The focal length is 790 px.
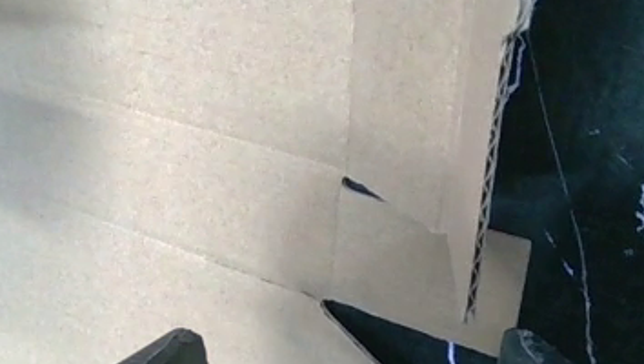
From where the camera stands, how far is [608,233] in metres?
0.131

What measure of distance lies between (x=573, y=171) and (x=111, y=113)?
0.357 feet

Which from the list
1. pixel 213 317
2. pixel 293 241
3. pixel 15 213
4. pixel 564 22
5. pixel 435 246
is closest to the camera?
pixel 564 22

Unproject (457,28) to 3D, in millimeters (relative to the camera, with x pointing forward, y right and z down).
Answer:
(130, 22, -25)

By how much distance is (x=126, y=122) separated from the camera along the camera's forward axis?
0.187m

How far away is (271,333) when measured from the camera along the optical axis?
181 mm

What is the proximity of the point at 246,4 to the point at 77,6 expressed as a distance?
0.163ft

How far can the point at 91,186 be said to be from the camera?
0.662 feet

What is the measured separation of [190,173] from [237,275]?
0.025 m

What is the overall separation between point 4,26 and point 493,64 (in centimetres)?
12.9

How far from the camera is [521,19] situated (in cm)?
12.6

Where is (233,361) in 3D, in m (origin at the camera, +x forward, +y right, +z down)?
(0.191, -0.021, 0.044)

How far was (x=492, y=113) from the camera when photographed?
0.130 m

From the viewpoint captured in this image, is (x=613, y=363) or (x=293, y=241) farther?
(x=293, y=241)

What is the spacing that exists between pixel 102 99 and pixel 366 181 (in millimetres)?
72

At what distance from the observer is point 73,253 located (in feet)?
0.702

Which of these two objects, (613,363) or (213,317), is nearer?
(613,363)

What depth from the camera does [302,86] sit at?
0.154 metres

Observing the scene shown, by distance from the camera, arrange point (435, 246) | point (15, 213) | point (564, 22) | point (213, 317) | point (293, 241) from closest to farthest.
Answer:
point (564, 22) < point (435, 246) < point (293, 241) < point (213, 317) < point (15, 213)

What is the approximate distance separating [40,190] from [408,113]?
115mm

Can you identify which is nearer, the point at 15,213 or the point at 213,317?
the point at 213,317

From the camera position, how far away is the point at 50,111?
20.2 centimetres

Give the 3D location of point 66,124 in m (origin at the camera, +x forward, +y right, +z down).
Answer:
(0.200, -0.062, -0.014)
